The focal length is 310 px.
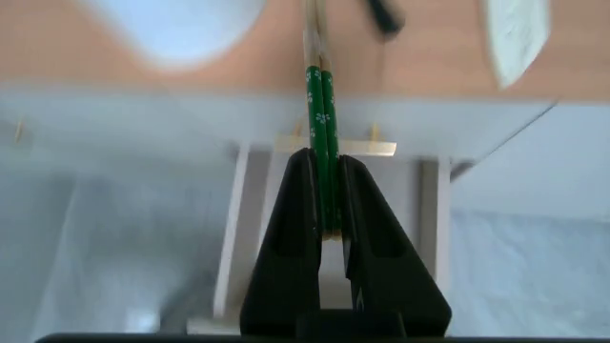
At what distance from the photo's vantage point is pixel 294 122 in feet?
1.287

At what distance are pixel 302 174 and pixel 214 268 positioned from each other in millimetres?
1030

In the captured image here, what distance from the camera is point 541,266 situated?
2.906 ft

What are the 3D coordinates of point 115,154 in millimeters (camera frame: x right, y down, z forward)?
(-377, -31, 622)

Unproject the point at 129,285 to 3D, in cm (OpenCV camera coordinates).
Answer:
(-61.8, 40.8, 109.4)

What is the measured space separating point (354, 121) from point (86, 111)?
345 millimetres

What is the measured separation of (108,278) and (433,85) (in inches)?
49.77

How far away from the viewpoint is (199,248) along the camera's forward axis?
1.061m

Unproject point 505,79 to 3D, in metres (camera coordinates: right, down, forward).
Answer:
(0.168, -0.075, 0.255)

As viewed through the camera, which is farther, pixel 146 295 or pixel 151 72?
pixel 146 295

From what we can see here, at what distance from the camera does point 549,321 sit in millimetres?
870

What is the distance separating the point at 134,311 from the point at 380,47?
120.1 cm

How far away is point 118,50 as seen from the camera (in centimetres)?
31.6

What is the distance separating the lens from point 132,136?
19.50 inches

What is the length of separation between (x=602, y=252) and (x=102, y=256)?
1.595 metres

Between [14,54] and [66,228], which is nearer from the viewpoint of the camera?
[14,54]

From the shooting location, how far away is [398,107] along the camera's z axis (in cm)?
32.9

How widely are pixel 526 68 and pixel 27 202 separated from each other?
130.9cm

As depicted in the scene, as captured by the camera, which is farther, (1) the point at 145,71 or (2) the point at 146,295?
(2) the point at 146,295

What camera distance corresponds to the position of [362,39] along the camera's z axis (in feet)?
0.933

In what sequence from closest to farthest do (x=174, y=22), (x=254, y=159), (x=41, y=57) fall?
(x=174, y=22) → (x=41, y=57) → (x=254, y=159)

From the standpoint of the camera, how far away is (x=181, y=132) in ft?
1.503

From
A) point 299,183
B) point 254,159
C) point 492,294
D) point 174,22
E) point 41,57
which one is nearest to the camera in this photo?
point 299,183
